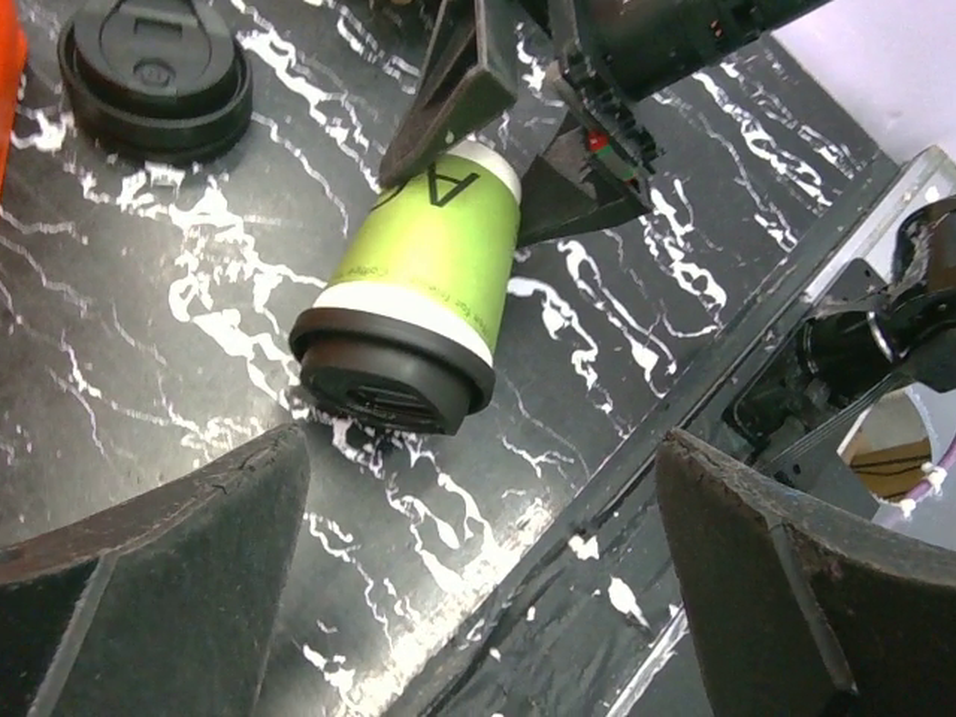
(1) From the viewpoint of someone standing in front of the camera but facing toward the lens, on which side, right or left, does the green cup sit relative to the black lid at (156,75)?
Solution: Left
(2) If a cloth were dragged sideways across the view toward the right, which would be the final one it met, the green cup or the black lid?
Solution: The green cup
